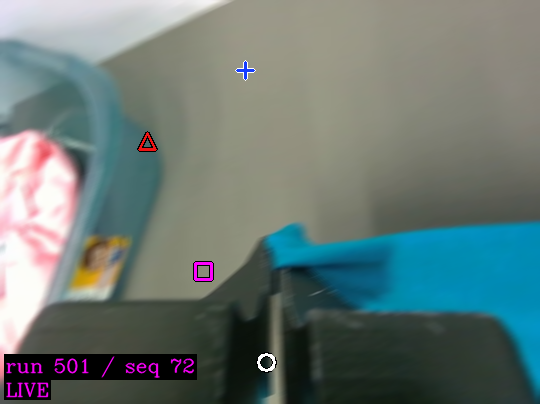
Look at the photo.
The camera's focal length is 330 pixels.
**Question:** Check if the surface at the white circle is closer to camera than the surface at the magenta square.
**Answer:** Yep

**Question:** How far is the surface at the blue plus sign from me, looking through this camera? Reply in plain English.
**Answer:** Estimated at 27.5 centimetres.

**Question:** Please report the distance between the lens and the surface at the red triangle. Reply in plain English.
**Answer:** It's about 30.3 centimetres away.

